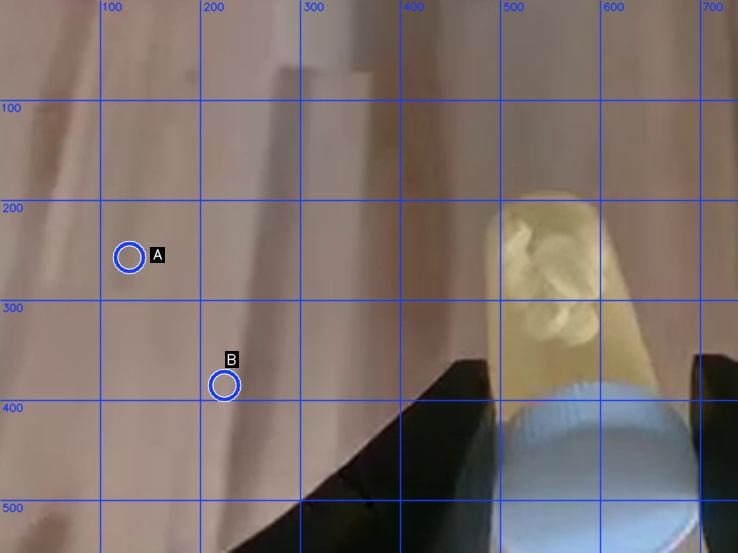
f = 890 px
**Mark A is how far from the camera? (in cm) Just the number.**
39.6

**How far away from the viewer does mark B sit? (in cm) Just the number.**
37.9

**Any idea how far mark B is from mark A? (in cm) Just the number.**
7.0

